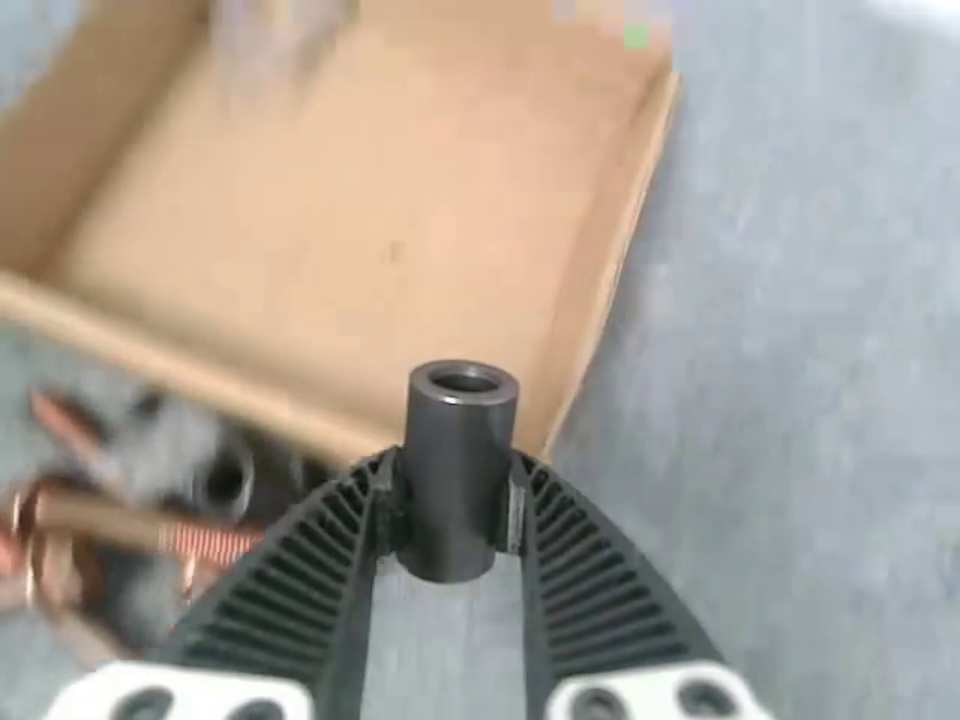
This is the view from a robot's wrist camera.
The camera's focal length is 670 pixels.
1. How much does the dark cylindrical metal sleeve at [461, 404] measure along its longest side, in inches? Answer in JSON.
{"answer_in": 1.5}
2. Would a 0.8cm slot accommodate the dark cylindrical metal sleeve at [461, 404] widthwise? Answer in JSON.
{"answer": false}
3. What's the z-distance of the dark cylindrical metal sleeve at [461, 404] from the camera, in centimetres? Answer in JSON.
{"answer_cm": 10.6}
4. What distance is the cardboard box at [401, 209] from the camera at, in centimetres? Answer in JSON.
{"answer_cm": 23.8}
